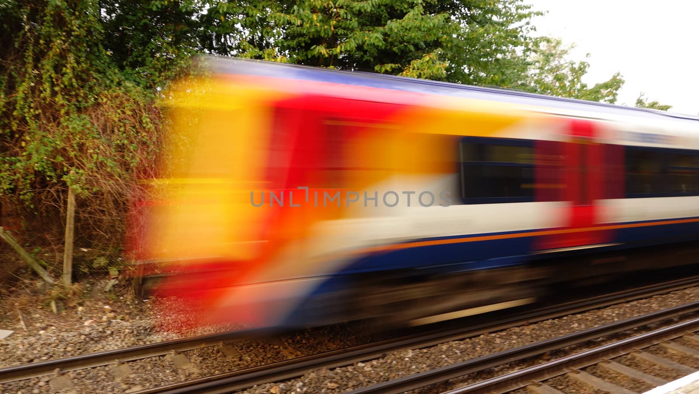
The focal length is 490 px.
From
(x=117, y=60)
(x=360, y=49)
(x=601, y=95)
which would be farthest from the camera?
(x=601, y=95)

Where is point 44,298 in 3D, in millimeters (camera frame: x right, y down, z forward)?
(-4339, 1447, 6934)

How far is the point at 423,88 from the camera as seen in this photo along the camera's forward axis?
544 centimetres

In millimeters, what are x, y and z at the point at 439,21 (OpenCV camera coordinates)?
(1967, -3820, 10633)

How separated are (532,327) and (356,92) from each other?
3.68m

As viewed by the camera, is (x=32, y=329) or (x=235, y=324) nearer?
(x=235, y=324)

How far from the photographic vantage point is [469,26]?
13.3 metres

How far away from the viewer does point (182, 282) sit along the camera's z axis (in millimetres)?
4445

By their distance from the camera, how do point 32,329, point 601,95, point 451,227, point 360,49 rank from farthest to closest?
1. point 601,95
2. point 360,49
3. point 32,329
4. point 451,227

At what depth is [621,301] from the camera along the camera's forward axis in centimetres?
706

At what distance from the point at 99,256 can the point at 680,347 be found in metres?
8.11

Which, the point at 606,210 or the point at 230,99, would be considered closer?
the point at 230,99

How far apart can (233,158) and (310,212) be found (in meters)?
0.85

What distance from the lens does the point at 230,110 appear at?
4469 mm

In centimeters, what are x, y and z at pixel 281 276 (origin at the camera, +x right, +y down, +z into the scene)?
(-61, 72, 439)

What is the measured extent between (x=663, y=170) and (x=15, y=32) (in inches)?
403

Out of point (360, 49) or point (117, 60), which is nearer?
point (117, 60)

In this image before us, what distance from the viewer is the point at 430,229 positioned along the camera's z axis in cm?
509

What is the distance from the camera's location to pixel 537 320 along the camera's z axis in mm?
6262

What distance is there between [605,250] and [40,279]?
8223 mm

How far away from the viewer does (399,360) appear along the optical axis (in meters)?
5.05

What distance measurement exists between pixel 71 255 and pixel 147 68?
3.63 meters

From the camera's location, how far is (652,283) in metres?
8.36
